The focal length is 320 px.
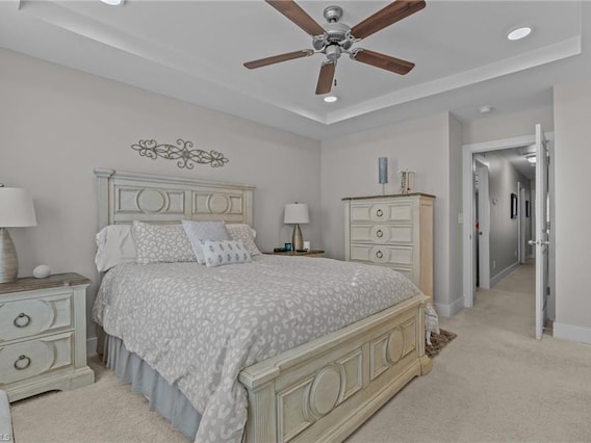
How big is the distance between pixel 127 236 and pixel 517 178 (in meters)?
8.78

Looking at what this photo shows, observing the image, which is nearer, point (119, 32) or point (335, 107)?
point (119, 32)

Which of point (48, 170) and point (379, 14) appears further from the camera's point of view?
point (48, 170)

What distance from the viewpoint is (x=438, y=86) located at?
332 cm

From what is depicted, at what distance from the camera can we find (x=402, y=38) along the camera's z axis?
2.59 meters

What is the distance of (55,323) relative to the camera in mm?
2184

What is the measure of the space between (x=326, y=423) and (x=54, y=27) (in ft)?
9.91

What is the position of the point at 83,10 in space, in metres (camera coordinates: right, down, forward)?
(-1.46, -1.46, 2.26)

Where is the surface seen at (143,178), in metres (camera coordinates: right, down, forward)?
(-1.45, -0.41, 3.11)

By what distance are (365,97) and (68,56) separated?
2.91 meters

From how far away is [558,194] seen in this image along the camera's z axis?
312 cm

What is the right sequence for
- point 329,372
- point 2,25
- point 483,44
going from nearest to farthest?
point 329,372 < point 2,25 < point 483,44

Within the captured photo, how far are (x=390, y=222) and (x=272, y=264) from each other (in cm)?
172

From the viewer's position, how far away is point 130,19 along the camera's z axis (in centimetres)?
237

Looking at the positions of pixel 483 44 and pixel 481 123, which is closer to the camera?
pixel 483 44

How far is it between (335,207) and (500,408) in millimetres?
3456

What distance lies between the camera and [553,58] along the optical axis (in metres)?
2.65

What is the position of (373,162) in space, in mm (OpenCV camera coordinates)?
(1107, -838, 4622)

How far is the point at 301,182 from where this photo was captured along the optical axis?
4.92 metres

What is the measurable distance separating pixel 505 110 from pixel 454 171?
2.79 feet

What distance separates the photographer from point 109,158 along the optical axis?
118 inches

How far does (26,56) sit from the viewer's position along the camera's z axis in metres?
2.58

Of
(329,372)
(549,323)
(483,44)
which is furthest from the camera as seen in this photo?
(549,323)
